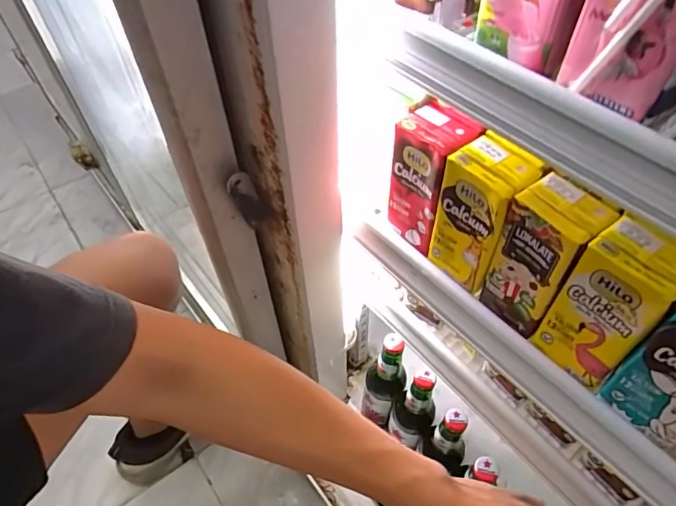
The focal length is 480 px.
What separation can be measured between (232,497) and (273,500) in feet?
0.244

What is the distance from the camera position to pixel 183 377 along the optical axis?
287 millimetres

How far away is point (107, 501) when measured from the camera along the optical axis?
828 mm

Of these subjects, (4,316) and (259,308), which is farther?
(259,308)

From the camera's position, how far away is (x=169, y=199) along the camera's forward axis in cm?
120.8

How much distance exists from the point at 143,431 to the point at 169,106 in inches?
25.51

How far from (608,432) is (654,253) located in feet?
0.436

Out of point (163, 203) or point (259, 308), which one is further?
point (163, 203)

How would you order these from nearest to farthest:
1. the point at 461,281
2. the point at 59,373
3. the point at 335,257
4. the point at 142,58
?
the point at 59,373 < the point at 142,58 < the point at 461,281 < the point at 335,257

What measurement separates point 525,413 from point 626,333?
0.196 metres

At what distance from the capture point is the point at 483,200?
0.316m

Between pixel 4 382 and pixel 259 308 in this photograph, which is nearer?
pixel 4 382

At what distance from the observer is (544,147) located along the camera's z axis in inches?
9.61

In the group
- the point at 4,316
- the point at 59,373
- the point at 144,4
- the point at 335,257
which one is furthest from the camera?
the point at 335,257

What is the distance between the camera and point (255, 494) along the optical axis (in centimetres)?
84.0

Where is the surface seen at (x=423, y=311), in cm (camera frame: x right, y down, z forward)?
(9.0, 6.1, 50.2)

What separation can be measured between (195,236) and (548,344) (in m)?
1.105

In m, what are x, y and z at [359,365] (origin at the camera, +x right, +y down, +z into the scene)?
(0.038, 0.199, 0.841)

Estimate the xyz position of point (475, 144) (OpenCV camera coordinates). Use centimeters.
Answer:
(9.4, -7.4, 32.4)

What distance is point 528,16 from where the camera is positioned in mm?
241

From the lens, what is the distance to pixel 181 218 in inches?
49.79

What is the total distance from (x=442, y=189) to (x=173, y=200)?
101.2cm

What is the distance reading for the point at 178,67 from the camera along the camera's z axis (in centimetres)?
30.4
